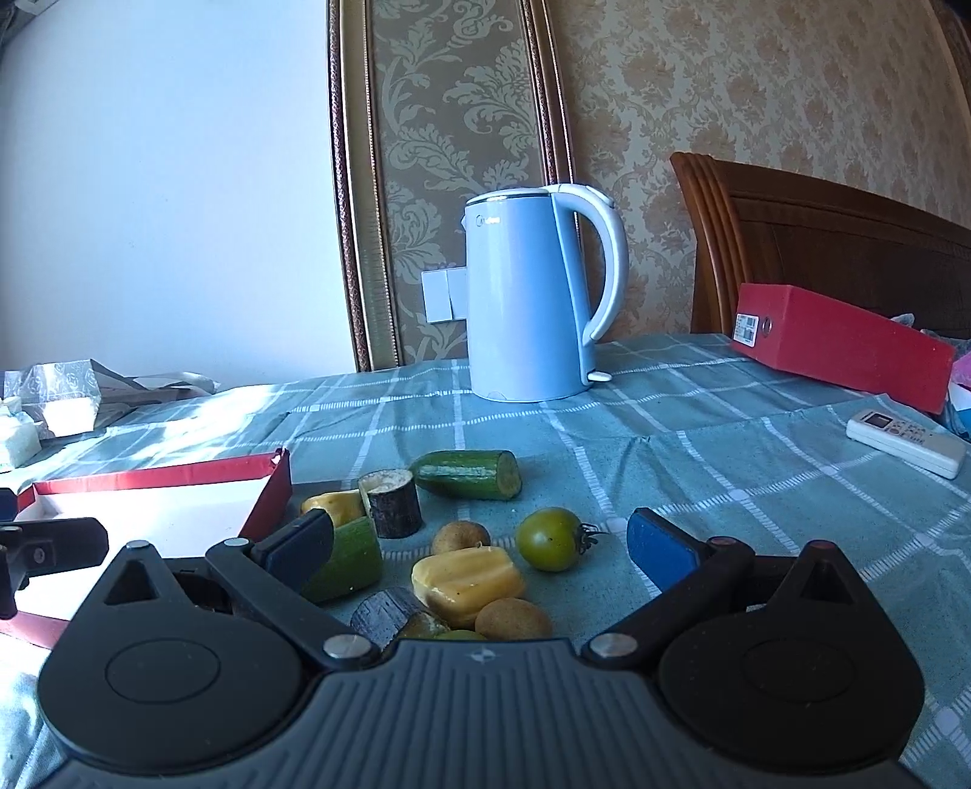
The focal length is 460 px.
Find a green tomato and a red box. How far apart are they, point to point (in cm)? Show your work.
Green tomato: pixel (554, 538), depth ≈ 21.7 cm
Red box: pixel (804, 332), depth ≈ 40.3 cm
Gap in the image plane ≈ 34.9 cm
Depth gap = 40.3 - 21.7 = 18.6 cm
Straight-line distance = √(gap in the image plane² + depth gap²) = √(34.9² + 18.6²) = 39.5 cm
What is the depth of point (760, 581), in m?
0.076
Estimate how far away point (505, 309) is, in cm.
48.1
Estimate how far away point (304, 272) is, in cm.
74.0
